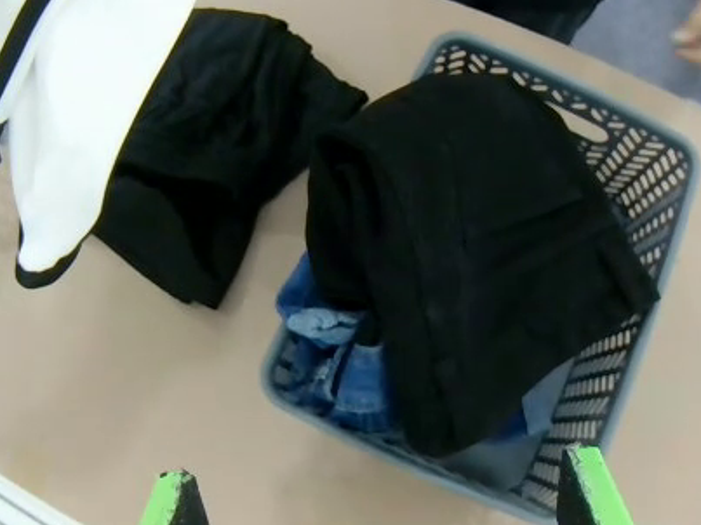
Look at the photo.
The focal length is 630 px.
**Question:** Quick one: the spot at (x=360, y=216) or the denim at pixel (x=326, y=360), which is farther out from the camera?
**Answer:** denim at pixel (x=326, y=360)

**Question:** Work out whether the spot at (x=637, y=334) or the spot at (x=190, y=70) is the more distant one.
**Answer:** spot at (x=190, y=70)

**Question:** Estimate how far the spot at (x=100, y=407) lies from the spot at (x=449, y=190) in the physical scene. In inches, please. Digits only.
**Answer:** 13.9

